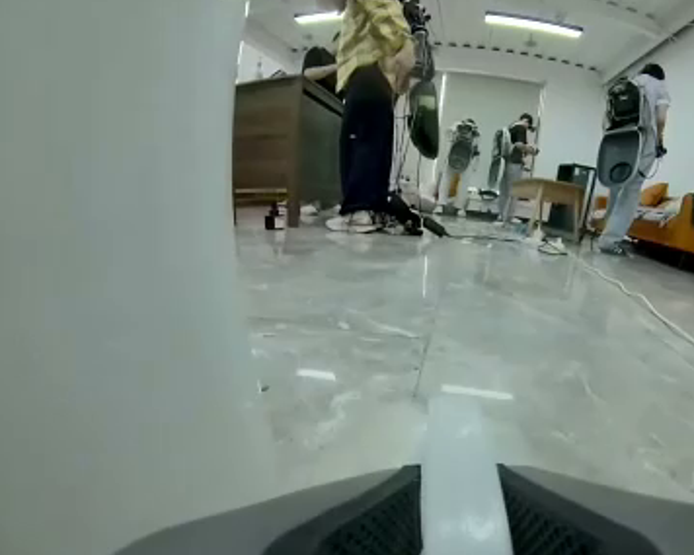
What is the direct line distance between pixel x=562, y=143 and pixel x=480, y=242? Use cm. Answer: ~435.3 centimetres
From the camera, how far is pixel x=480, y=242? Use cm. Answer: ~127.0 centimetres
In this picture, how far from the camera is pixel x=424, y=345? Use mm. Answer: ~330 millimetres
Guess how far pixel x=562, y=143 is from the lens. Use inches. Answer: ~151.5 inches
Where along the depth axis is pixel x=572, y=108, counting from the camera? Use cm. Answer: ~365.2 centimetres
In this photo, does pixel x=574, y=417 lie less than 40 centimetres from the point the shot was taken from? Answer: yes
